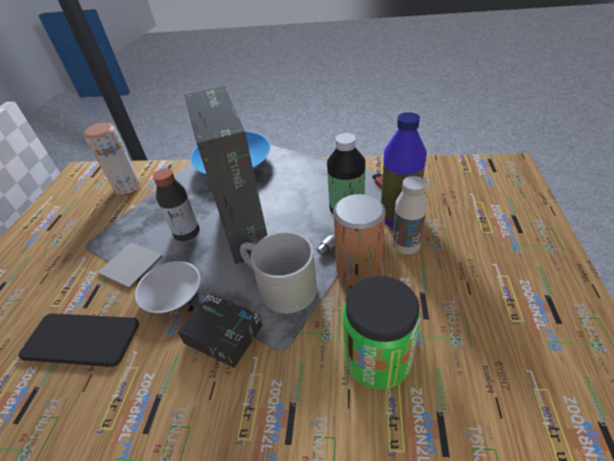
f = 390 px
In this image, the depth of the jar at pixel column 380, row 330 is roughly 14.8 inches.
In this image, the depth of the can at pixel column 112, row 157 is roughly 28.1 inches.
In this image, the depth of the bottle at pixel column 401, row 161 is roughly 21.8 inches.
